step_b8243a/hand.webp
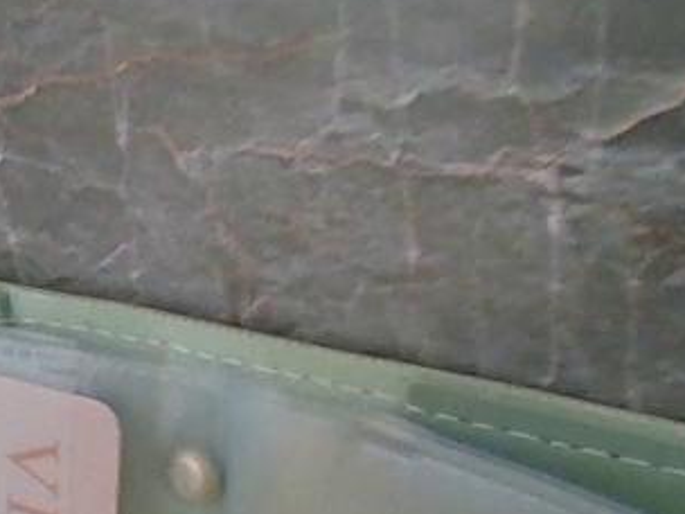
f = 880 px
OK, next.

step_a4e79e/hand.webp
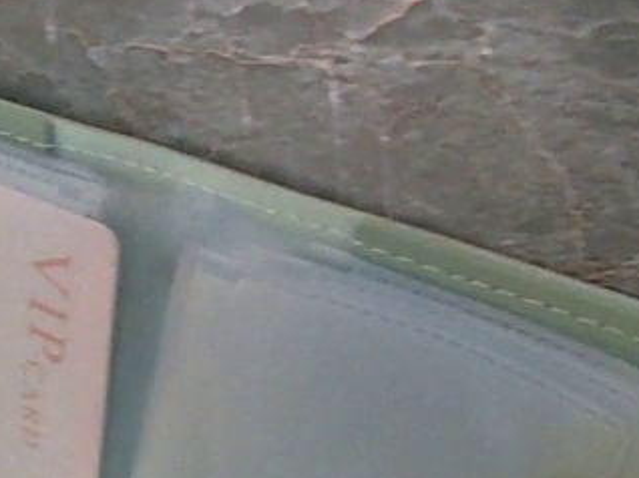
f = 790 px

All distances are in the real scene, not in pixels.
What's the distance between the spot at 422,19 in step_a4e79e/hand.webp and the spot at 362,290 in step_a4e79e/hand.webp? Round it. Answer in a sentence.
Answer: Measured in 3D, the distance from the spot at 422,19 in step_a4e79e/hand.webp to the spot at 362,290 in step_a4e79e/hand.webp is 3cm.
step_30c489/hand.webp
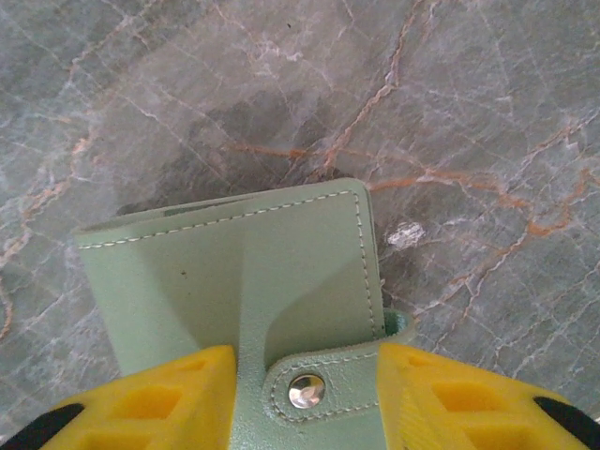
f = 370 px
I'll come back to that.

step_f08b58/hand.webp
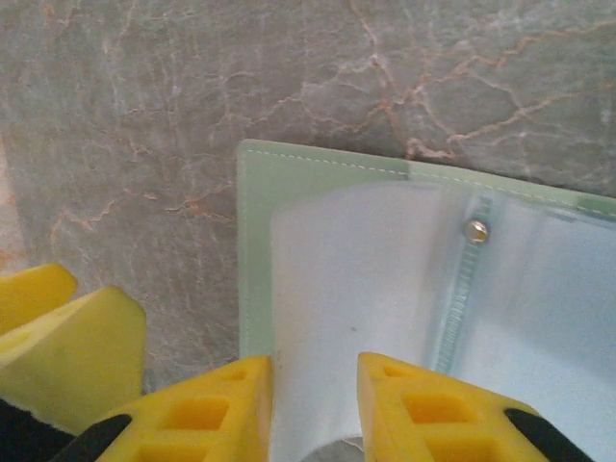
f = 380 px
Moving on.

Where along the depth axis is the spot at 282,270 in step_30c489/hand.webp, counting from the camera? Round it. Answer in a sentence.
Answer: The distance from the camera to the spot at 282,270 in step_30c489/hand.webp is 9cm.
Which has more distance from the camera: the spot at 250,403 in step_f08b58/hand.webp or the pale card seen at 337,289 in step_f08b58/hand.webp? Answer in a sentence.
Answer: In terms of distance to the camera, between the pale card seen at 337,289 in step_f08b58/hand.webp and the spot at 250,403 in step_f08b58/hand.webp the larger belongs to the pale card seen at 337,289 in step_f08b58/hand.webp.
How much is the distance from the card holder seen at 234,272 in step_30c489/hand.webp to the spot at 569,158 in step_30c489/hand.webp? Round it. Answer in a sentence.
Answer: distance from the card holder seen at 234,272 in step_30c489/hand.webp to the spot at 569,158 in step_30c489/hand.webp is roughly 11cm
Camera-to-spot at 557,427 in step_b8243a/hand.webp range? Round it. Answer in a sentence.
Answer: Measured from the camera, the spot at 557,427 in step_b8243a/hand.webp is 8cm away.
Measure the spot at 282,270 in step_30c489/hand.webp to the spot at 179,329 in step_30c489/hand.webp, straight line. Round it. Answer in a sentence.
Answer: The Euclidean distance from the spot at 282,270 in step_30c489/hand.webp to the spot at 179,329 in step_30c489/hand.webp measures 3cm.
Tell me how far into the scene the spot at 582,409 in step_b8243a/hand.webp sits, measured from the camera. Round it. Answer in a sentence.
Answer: Along the camera's viewing axis, the spot at 582,409 in step_b8243a/hand.webp is 8cm out.
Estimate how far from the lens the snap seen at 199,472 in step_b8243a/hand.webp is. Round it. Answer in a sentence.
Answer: The estimated depth of the snap seen at 199,472 in step_b8243a/hand.webp from the camera is 9cm.
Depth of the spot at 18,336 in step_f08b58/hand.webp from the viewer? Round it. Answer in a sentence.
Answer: The z-distance from the camera to the spot at 18,336 in step_f08b58/hand.webp is 9cm.
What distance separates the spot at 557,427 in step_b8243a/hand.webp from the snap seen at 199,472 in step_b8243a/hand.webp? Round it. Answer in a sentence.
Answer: The spot at 557,427 in step_b8243a/hand.webp and the snap seen at 199,472 in step_b8243a/hand.webp sit about 4cm from each other.
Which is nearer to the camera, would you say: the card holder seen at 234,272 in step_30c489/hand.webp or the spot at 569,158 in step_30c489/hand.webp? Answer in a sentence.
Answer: Of the card holder seen at 234,272 in step_30c489/hand.webp and the spot at 569,158 in step_30c489/hand.webp, the camera is closer to the card holder seen at 234,272 in step_30c489/hand.webp.
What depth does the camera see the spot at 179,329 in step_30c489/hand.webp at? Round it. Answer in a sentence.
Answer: The spot at 179,329 in step_30c489/hand.webp appears at a camera distance of 9cm.
